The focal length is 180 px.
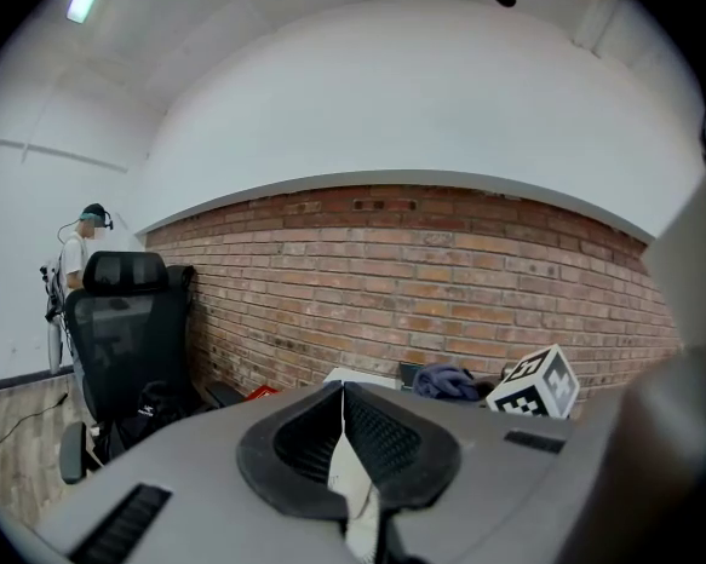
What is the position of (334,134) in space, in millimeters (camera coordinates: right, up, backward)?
(-56, 507, -534)

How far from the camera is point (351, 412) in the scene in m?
0.092

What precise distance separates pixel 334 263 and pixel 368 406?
629 millimetres

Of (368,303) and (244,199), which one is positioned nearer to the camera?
(368,303)

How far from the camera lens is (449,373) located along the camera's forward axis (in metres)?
0.245

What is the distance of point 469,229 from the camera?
561 mm

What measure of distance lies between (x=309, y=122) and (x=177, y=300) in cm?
92.8

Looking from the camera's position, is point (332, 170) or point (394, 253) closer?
point (332, 170)

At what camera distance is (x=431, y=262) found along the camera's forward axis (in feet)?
1.956

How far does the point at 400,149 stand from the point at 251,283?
0.824 m

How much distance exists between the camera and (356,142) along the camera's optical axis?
51.4cm

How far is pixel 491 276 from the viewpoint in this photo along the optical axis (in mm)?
540

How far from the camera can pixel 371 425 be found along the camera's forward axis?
7.7cm

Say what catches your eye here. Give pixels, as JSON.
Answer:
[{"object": "person", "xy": [80, 243]}]

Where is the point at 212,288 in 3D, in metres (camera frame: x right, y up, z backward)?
(-0.823, -0.032, -0.904)

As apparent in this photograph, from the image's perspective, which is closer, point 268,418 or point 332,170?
point 268,418

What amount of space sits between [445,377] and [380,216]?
554 mm

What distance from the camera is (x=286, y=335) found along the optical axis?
2.466 ft
